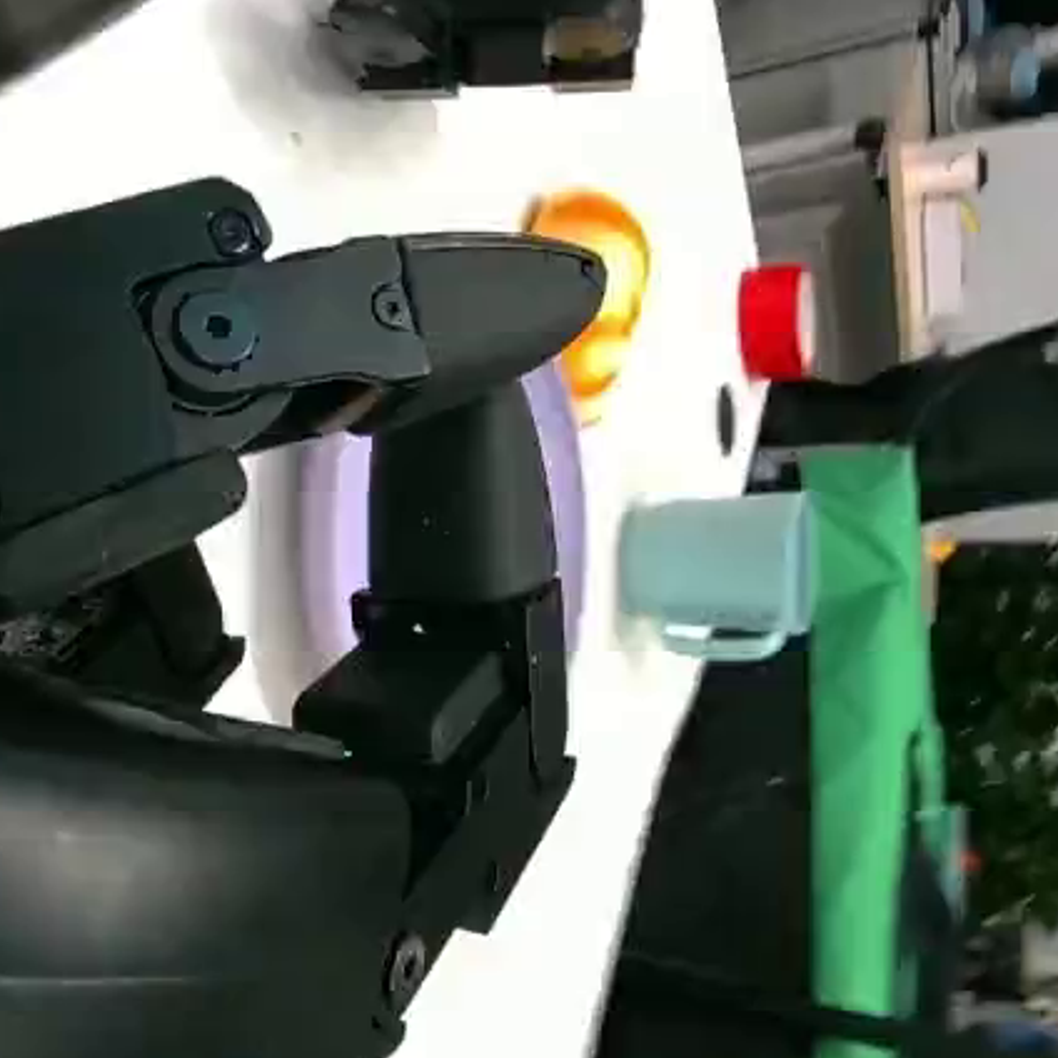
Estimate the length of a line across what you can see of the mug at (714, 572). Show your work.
Real size ~ 8.8 cm
Opposite edges: (714, 500), (714, 660)
Size in pixels = 660 - 500 = 160 px
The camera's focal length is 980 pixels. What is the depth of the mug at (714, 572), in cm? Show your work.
Distance = focal length * real size / size in pixels = 980 * 8.8 / 160 = 53.9 cm
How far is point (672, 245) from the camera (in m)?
0.64
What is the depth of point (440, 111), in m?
0.38
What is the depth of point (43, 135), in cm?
22.2
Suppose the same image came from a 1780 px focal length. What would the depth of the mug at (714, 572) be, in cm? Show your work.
Distance = focal length * real size / size in pixels = 1780 * 8.8 / 160 = 97.9 cm
